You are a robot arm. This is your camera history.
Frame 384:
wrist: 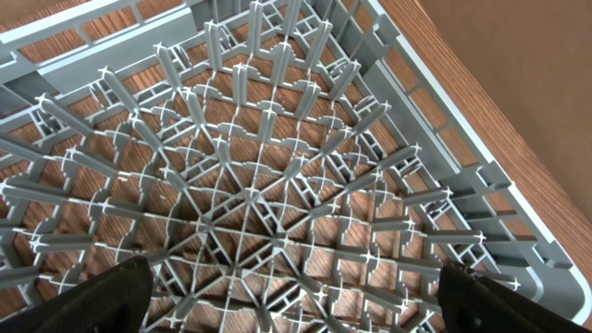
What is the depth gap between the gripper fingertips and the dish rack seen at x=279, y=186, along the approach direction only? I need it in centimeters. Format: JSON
{"result_cm": 23.4}
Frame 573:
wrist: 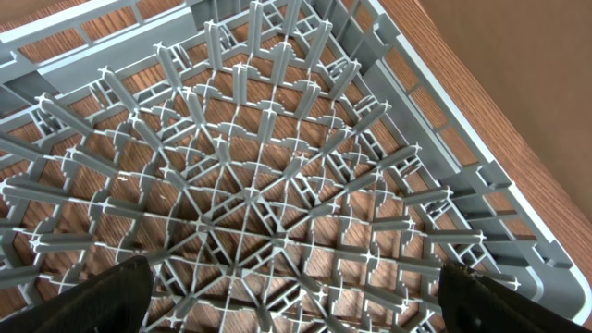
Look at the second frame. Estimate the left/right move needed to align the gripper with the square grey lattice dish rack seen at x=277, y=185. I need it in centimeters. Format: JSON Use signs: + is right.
{"right_cm": -2.3}
